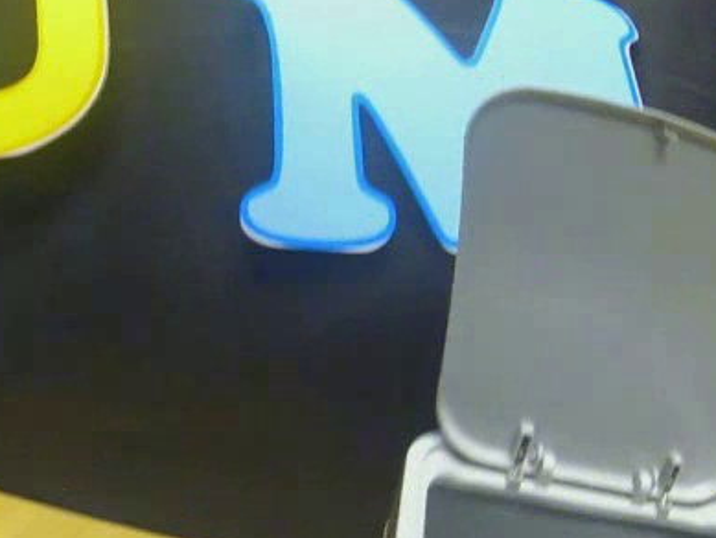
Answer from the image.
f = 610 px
Estimate the real-world distance between the surface at column 138, row 271 and the surface at column 521, row 487.
15.8 inches

How far away from the viewer does the surface at column 13, row 116 sit?
19.4 inches

At what distance from the camera does the surface at column 39, row 376 appear?
21.9 inches

Tell me if the surface at column 227, row 363 is beyond 10 inches from the camera.
yes

Of the two, the surface at column 521, row 487 and the surface at column 138, row 271, which one is farther back?
the surface at column 138, row 271

What's the distance from my viewpoint to the surface at column 0, row 172?
20.5 inches

depth of the surface at column 142, row 146
20.3 inches

